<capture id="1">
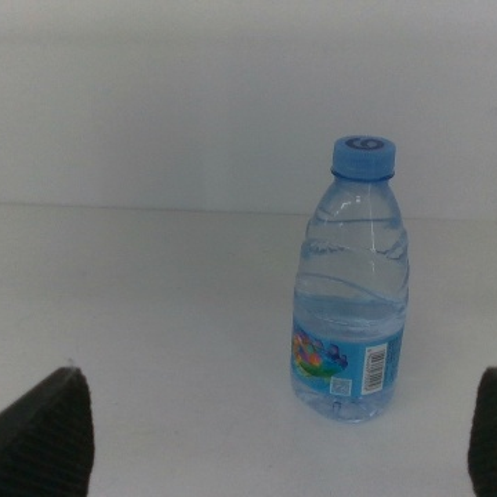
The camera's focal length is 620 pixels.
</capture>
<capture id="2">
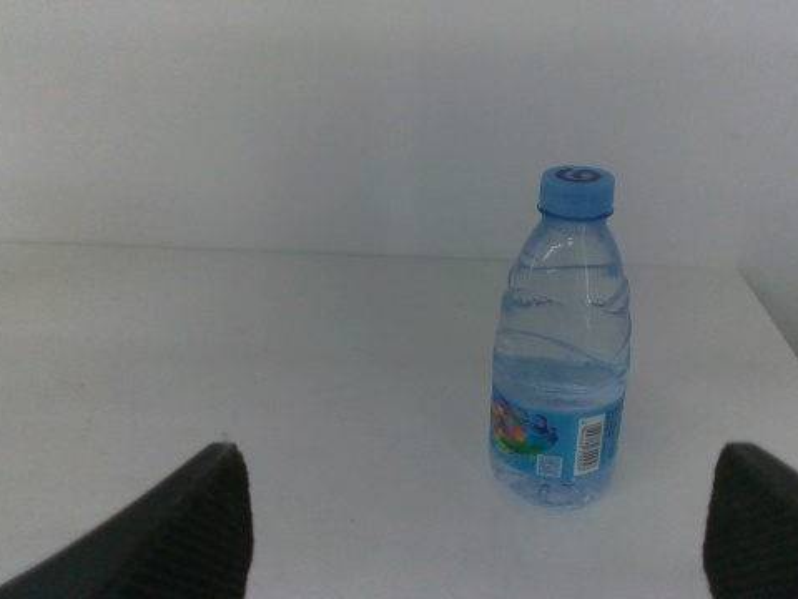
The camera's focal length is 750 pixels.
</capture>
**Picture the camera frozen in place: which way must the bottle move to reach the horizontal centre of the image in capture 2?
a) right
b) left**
b

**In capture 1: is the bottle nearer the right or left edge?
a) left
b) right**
b

